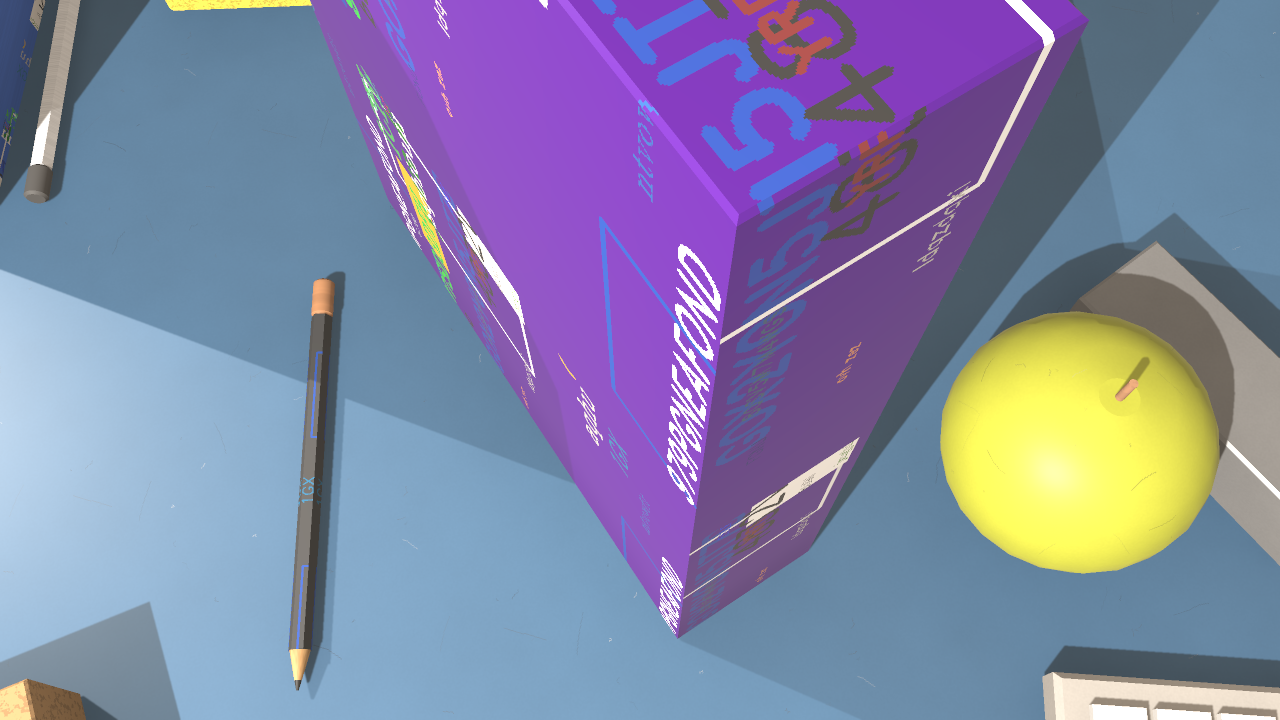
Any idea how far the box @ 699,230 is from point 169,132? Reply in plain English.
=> Going straight from the box @ 699,230 to point 169,132 covers 37 centimeters.
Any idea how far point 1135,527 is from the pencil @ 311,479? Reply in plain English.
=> Going straight from point 1135,527 to the pencil @ 311,479 covers 26 centimeters.
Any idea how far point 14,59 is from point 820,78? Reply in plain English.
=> Going straight from point 14,59 to point 820,78 covers 42 centimeters.
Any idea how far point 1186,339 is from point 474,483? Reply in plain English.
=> Going straight from point 1186,339 to point 474,483 covers 24 centimeters.
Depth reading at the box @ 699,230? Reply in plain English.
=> The estimated depth of the box @ 699,230 from the camera is 14 centimeters.
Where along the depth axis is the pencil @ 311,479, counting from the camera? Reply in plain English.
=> The scene depth at the pencil @ 311,479 is 38 centimeters.
